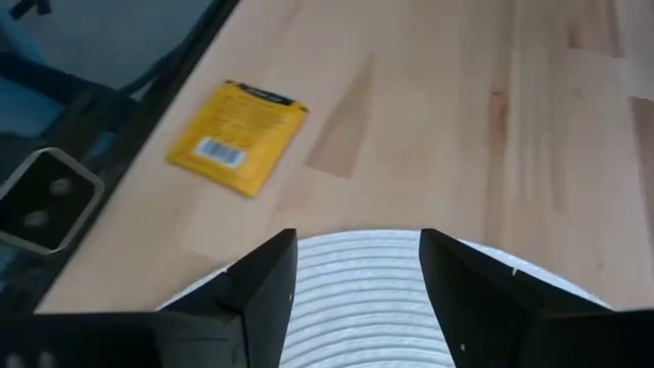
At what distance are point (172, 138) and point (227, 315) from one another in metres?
0.186

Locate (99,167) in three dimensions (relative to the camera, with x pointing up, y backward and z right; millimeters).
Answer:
(11, -192, -137)

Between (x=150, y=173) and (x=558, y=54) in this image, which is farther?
(x=558, y=54)

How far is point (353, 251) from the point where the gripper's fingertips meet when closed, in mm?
76

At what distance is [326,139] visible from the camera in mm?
218

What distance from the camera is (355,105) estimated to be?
0.232 m

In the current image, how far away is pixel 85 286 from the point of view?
169 millimetres

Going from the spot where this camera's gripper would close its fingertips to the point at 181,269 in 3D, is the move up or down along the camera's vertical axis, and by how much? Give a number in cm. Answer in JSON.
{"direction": "down", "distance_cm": 2.6}

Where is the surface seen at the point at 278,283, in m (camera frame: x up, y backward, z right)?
(-0.024, -0.080, -0.013)

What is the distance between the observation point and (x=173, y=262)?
0.177 m

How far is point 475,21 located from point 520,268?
207 millimetres

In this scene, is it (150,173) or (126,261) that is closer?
(126,261)

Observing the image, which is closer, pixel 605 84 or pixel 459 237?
pixel 459 237

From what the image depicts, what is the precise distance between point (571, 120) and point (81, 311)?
323mm

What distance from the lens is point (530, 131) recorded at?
0.750ft

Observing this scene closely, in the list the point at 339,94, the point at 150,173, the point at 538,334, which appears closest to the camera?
the point at 538,334

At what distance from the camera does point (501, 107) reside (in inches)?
9.33

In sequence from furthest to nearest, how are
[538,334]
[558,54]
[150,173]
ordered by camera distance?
1. [558,54]
2. [150,173]
3. [538,334]

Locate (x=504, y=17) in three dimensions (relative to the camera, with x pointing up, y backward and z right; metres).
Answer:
(0.143, -0.281, 0.146)

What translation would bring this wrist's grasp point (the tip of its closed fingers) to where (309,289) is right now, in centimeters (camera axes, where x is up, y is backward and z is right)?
(-3.6, -6.3, -2.3)

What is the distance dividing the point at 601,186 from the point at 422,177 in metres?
0.116

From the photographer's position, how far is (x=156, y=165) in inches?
8.00

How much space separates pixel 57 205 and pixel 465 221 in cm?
21.7

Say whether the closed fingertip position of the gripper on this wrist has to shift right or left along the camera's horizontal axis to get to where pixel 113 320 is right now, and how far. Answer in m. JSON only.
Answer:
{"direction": "left", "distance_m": 0.033}

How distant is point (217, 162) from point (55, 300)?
0.106 meters

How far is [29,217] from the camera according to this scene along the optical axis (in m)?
0.150

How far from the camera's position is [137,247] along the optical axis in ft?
0.590
